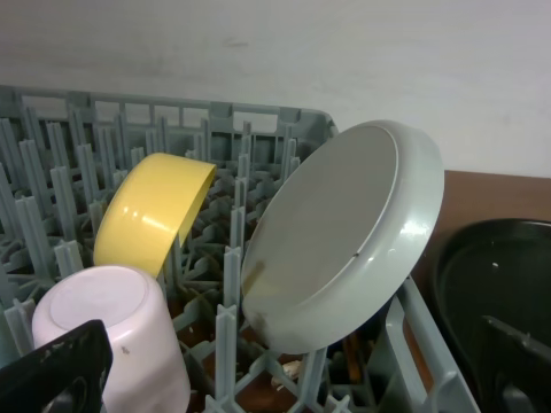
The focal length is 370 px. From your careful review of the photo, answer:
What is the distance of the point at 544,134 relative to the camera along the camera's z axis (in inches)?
24.18

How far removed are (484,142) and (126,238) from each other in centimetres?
61.0

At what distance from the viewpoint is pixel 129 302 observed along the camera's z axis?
184 millimetres

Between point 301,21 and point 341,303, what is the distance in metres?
0.463

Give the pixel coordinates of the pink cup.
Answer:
(114,327)

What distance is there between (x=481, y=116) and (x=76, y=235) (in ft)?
1.998

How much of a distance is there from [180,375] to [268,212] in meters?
0.154

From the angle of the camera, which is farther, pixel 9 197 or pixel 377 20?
pixel 377 20

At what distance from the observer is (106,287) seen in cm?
19.0

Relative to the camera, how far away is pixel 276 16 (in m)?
0.529

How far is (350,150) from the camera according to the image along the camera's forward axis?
265 millimetres

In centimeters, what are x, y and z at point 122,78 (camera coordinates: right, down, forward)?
(-23.0, -19.3, 57.2)

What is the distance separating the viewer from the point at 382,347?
24.2 centimetres

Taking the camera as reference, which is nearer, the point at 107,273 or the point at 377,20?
the point at 107,273

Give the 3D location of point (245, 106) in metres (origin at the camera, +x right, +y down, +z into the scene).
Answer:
(-0.042, -0.140, 0.524)

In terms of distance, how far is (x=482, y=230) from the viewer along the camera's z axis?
0.446 m

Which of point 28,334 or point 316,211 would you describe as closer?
point 28,334

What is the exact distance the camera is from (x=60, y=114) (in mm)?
512
